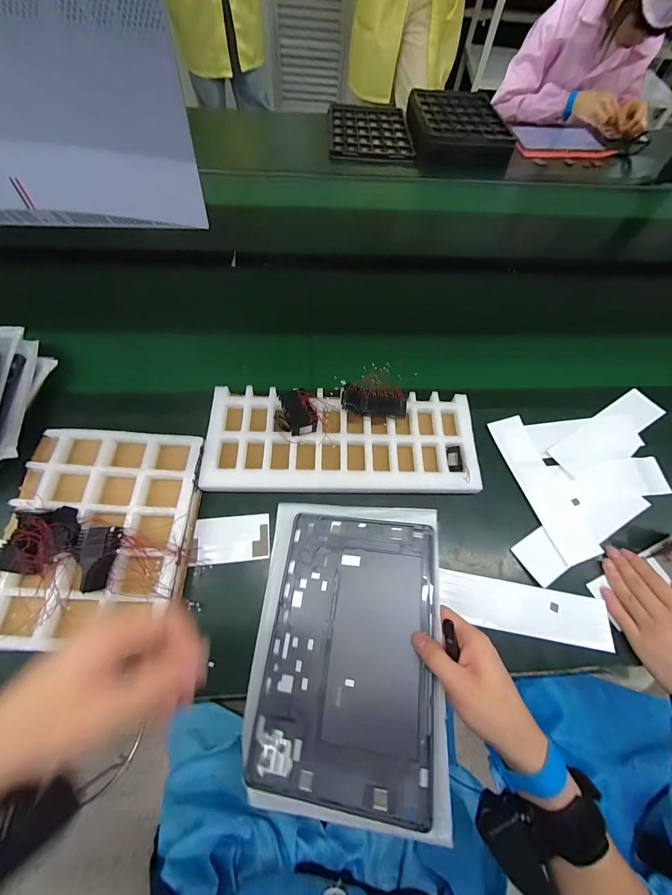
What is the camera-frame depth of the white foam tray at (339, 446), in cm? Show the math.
Edge pixels: (204, 439), (475, 445)
Actual size across the view: about 38.9 cm
Apparent size = sqrt((475 - 204)^2 + (445 - 439)^2) = 271 px
Focal length: about 340 px
Depth = focal length * actual size / apparent size = 340 * 38.9 / 271 = 48.8 cm
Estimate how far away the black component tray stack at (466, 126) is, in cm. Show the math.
Edge pixels: (408, 130), (509, 130)
Actual size across the view: about 28.2 cm
Apparent size = 509 - 408 = 101 px
Depth = focal length * actual size / apparent size = 340 * 28.2 / 101 = 94.9 cm
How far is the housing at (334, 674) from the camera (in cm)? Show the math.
Edge pixels: (348, 508), (346, 826)
Actual size across the view: about 33.1 cm
Apparent size = sqrt((348 - 346)^2 + (826 - 508)^2) = 318 px
Depth = focal length * actual size / apparent size = 340 * 33.1 / 318 = 35.4 cm
